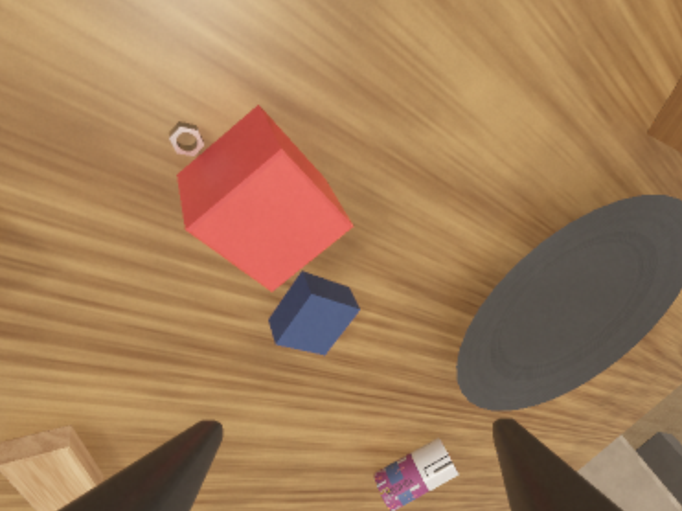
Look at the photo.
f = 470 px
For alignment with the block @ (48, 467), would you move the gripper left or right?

Left

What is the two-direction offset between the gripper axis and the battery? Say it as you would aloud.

Two centimetres to the right / nineteen centimetres down

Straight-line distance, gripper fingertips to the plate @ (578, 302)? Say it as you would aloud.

Twenty-six centimetres

